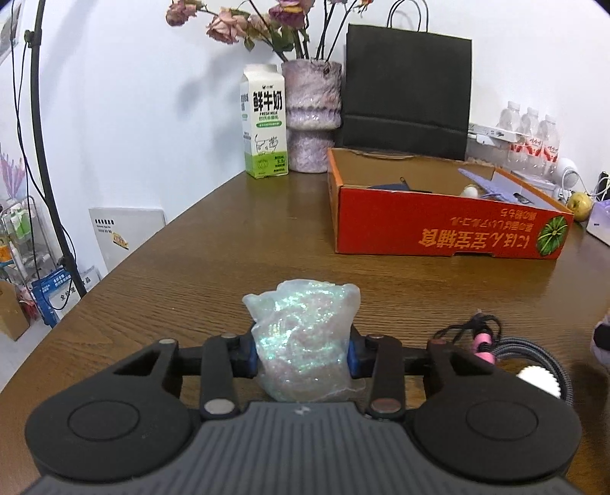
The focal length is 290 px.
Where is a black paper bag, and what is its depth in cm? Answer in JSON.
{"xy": [408, 91], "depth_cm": 45.8}
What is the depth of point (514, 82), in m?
0.45
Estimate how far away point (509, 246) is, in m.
0.27
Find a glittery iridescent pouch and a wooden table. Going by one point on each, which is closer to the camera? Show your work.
Glittery iridescent pouch: at (303, 335), depth ≈ 10.7 cm
Wooden table: at (229, 236), depth ≈ 33.0 cm
Comparison: 10.7 < 33.0
Closer to the camera: glittery iridescent pouch
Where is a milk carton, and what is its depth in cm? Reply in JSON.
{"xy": [264, 122], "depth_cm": 50.0}
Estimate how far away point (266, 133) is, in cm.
51.2
